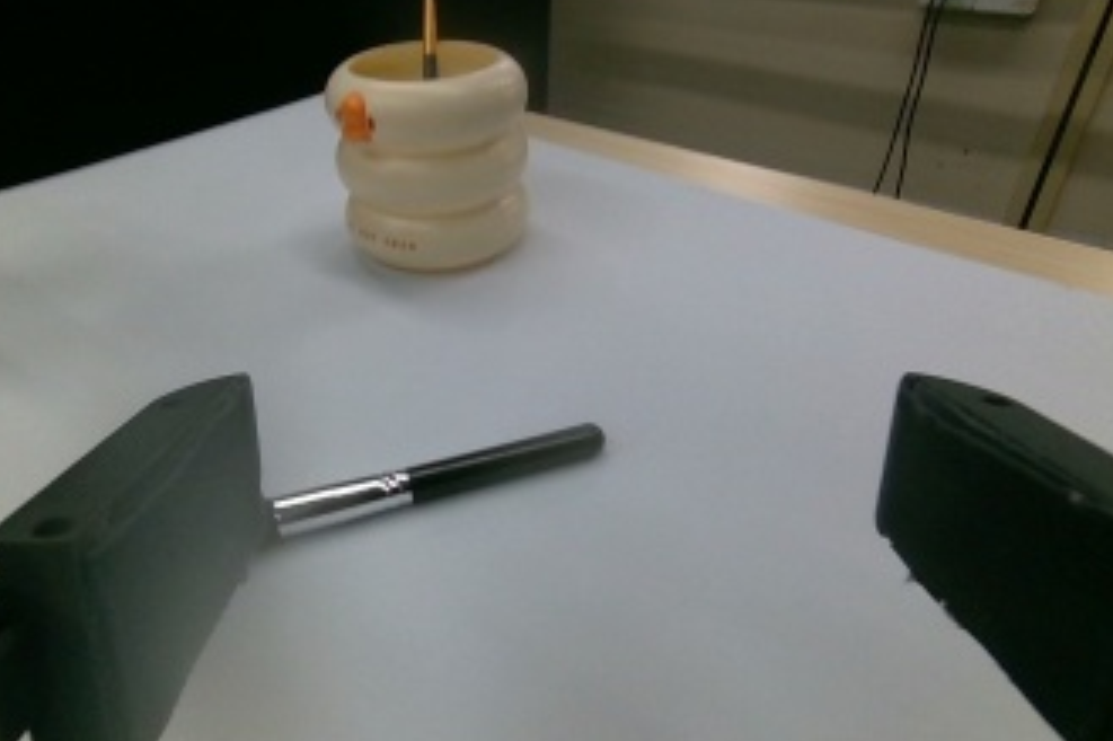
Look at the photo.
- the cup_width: 9.6 cm.
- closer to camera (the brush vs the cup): The brush.
